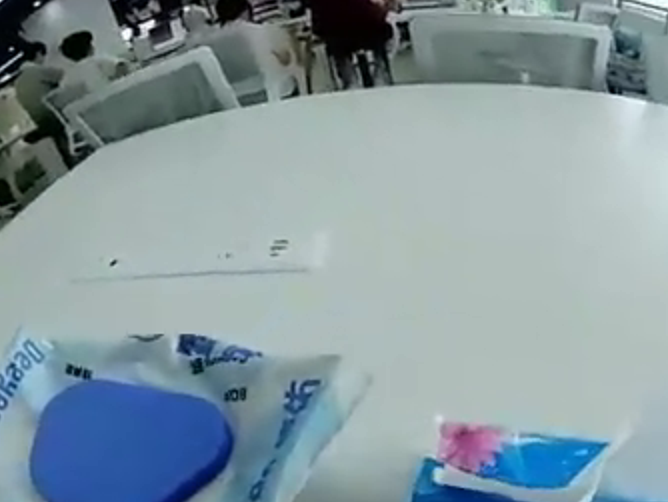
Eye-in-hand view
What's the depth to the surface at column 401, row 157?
around 53.7 centimeters
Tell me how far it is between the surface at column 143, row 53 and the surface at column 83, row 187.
around 352.2 centimeters
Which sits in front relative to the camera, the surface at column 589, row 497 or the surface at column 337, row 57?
the surface at column 589, row 497
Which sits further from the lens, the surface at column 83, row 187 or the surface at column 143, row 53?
the surface at column 143, row 53
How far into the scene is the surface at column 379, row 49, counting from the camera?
around 242.6 centimeters
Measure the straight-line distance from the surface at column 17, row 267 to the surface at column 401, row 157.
around 59.4 centimeters
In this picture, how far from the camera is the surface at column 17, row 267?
around 53.1 centimeters
